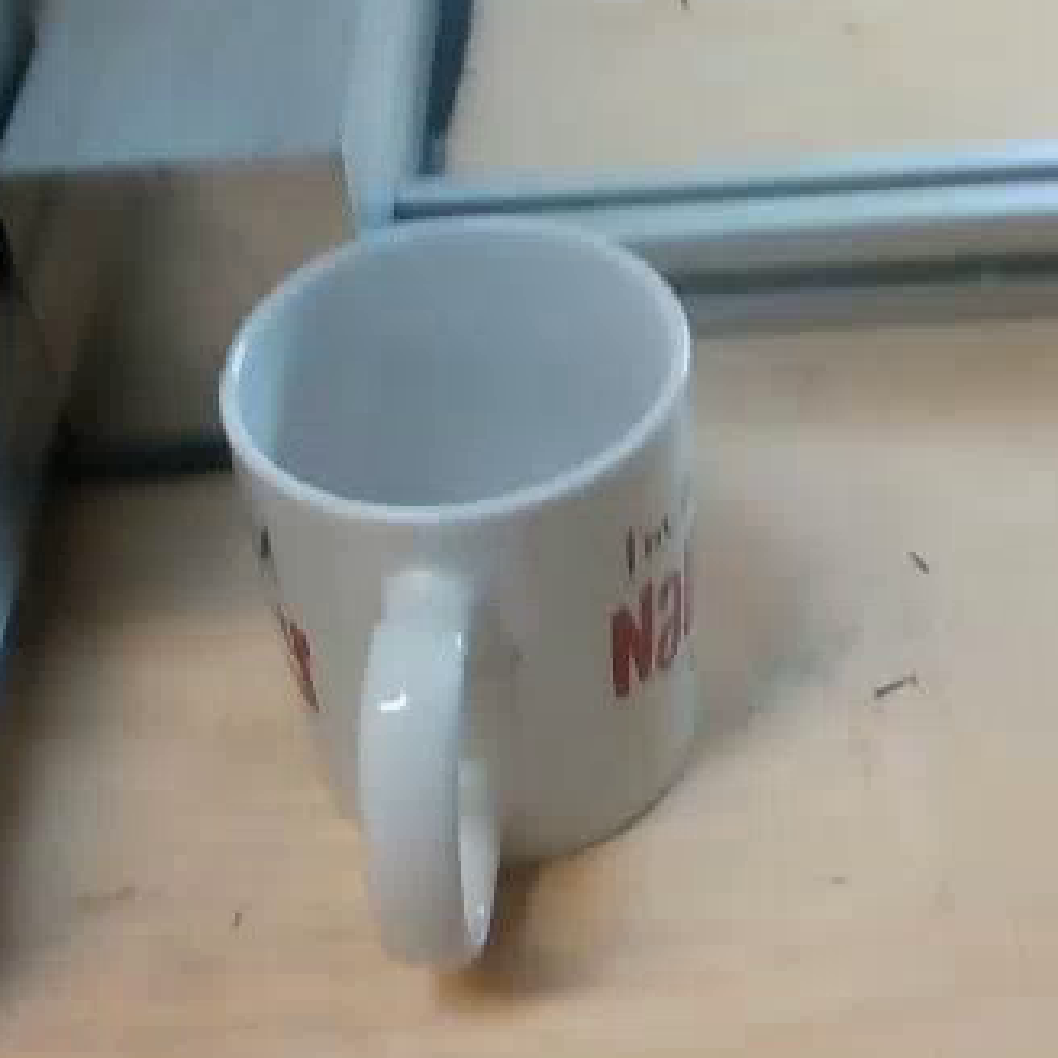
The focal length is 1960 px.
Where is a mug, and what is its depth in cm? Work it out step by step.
Location: (456, 404)
Edge pixels: (417, 225), (573, 847)
Apparent size = √((573 − 417)² + (847 − 225)²) = 641 px
True size ≈ 11.7 cm
Distance from the camera = focal length × true size ÷ apparent size = 1960 × 11.7 ÷ 641 = 35.8 cm
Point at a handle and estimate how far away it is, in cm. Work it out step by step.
Location: (427, 798)
Edge pixels: (405, 575), (444, 967)
Apparent size = √((444 − 405)² + (967 − 575)²) = 394 px
True size ≈ 6.6 cm
Distance from the camera = focal length × true size ÷ apparent size = 1960 × 6.6 ÷ 394 = 32.8 cm
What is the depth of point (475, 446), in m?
0.383
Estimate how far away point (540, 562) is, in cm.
31.7
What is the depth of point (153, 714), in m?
0.416
